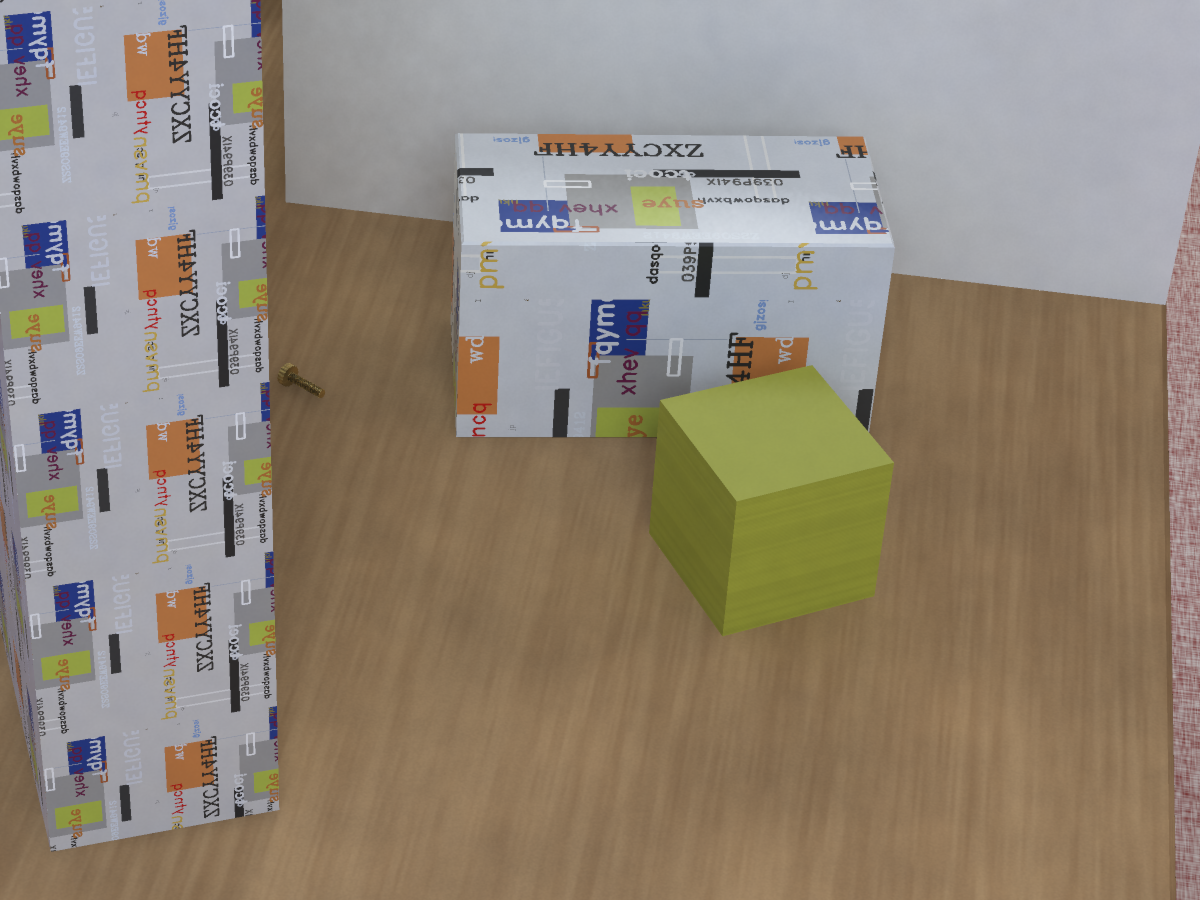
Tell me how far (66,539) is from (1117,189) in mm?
406

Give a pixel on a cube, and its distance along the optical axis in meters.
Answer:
[769, 498], 0.776 meters

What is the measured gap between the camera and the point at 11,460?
25.64 inches

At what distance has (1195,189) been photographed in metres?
2.69

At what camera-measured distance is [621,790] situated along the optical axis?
751 mm

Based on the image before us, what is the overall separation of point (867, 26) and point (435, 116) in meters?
0.15

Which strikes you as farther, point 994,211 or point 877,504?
point 994,211

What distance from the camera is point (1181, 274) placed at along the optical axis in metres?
2.58

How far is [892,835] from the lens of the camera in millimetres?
743

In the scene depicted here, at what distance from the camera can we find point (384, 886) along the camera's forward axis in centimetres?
71.9

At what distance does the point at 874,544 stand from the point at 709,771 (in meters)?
0.09

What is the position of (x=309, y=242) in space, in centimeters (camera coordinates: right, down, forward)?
(-9.8, -7.0, 94.9)

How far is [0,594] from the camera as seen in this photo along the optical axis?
765 millimetres

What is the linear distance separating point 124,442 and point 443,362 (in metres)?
0.26

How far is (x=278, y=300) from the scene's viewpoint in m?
0.92

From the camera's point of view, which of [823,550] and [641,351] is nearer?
[823,550]

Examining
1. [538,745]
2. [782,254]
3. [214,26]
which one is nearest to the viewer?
[214,26]

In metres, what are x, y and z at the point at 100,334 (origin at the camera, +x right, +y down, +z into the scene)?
(-0.111, -0.026, 0.630)
